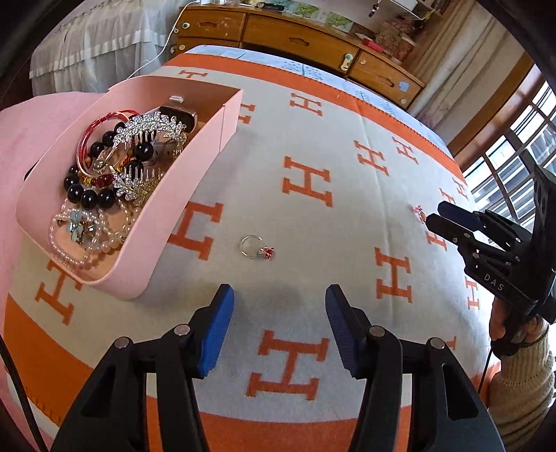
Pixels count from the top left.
- Depth reading at the pink box at [180, 184]?
- ~119 millimeters.
- The H-patterned blanket at [313, 156] is how far from the camera?
- ~200 millimeters.
- Could you estimate how far the red stone at [269, 252] is from the camera?
- ~143 millimeters.
- What's the camera's distance to the spot at [373, 94]?
- ~377 millimeters.
- Say the depth of the spot at [293, 320].
- ~129 millimeters.
- How long would a straight line from the H-patterned blanket at [313, 156] to the pink box at [180, 184] be?
- ~133 millimeters.
- The spot at [444, 318] — depth?
- ~162 millimeters.
- Tell me the distance between the spot at [293, 320] and the red stone at [269, 252].
- ~48 millimeters.
